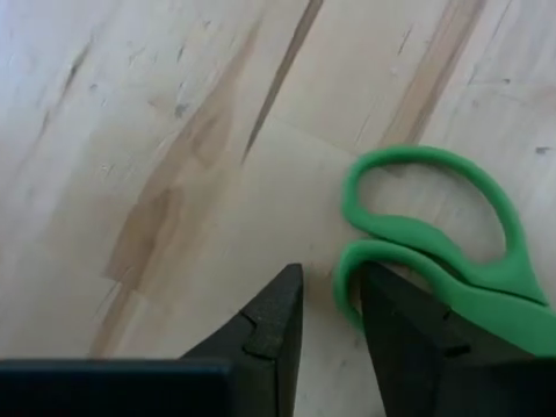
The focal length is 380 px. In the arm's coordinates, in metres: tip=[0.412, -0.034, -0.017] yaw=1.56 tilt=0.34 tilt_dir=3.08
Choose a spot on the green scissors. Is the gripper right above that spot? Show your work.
Green scissors: pixel (491, 292)
Going straight down, the gripper lands at: (331, 278)
Gap right in the image ≈ 0.043 m
Gap up in the image ≈ -0.003 m
Image right, in the arm's axes = (cos(yaw), sin(yaw)) = (cos(1.56), sin(1.56)) = (0.011, 1.000)
Image up, in the arm's axes = (-sin(yaw), cos(yaw)) = (-1.000, 0.011)
Move = gap right · image right + gap up · image up = 0.043 · (0.011, 1.000) + (-0.003) · (-1.000, 0.011) = (0.003, 0.043) m
New position = tip + move = (0.412, -0.034) + (0.003, 0.043) = (0.415, 0.009) m
Distance to move = √(0.003² + 0.043²) = 0.043 m
Lined up (within 0.02 m)? 0.043 ≥ 0.02, so no
